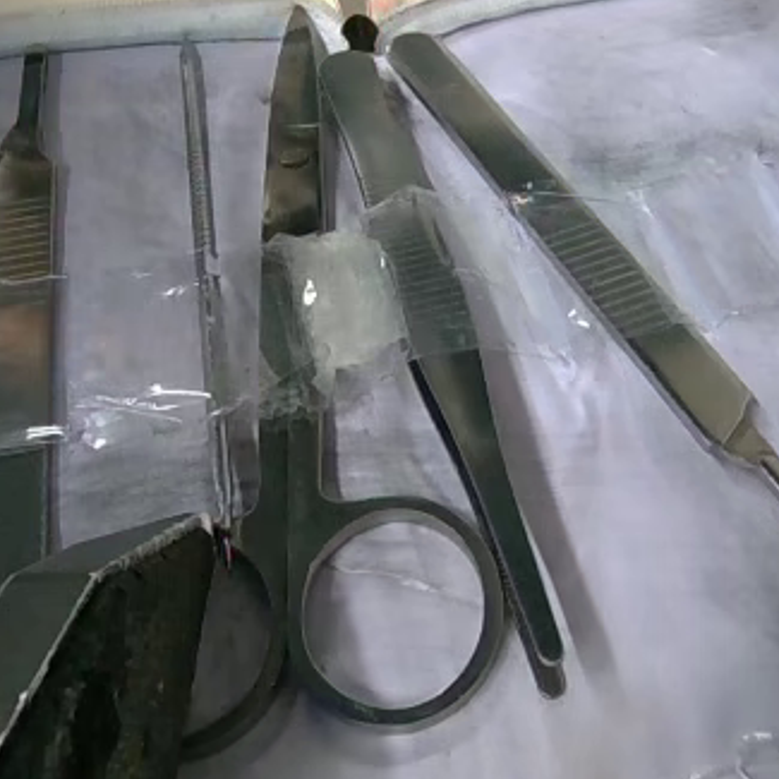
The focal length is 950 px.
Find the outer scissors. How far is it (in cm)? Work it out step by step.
Pixel: (298, 526)
Endpoints: (253, 509), (487, 547)
Size in pixels = sqrt((487 - 253)^2 + (547 - 509)^2) = 237 px
Physical size: about 2.6 cm
Depth = focal length * physical size / size in pixels = 950 * 2.6 / 237 = 10.4 cm
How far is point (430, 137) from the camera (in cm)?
14.0
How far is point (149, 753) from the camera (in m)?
0.080
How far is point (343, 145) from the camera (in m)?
0.135
